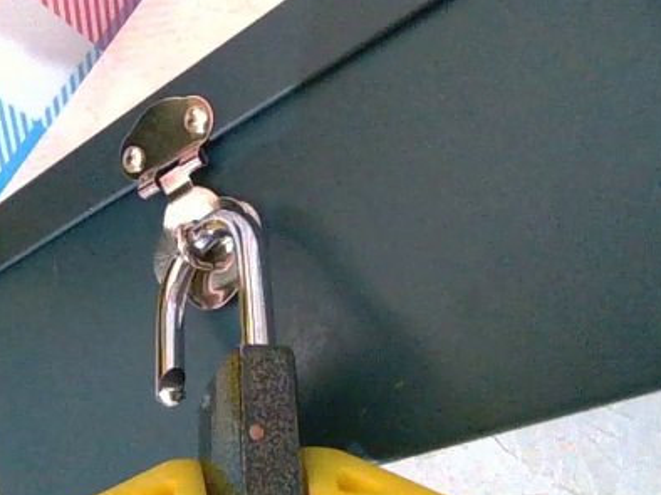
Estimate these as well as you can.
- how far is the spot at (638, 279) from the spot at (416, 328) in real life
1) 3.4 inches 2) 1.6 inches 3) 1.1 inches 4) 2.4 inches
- 3
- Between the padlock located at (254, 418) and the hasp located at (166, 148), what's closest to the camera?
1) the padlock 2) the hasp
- 1
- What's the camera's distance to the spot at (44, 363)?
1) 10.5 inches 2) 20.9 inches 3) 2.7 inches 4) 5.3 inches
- 4
